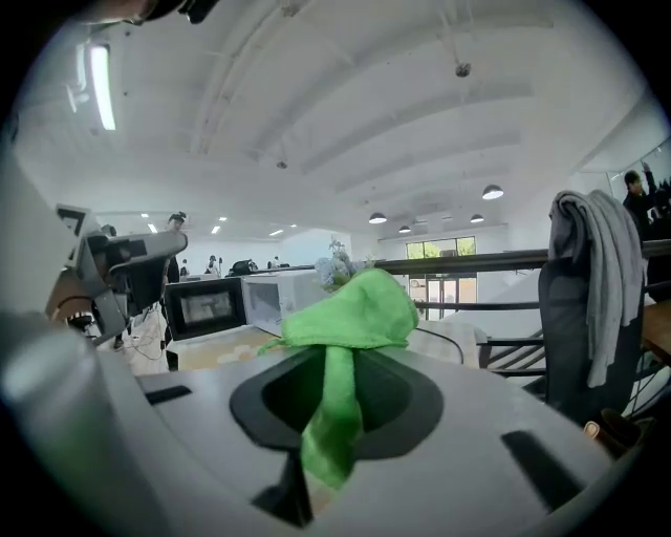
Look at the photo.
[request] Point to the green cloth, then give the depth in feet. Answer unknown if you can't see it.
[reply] (346, 346), 0.3 ft
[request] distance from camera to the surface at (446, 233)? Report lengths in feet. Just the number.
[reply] 17.5
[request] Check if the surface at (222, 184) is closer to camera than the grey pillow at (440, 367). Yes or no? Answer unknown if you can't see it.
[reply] unknown
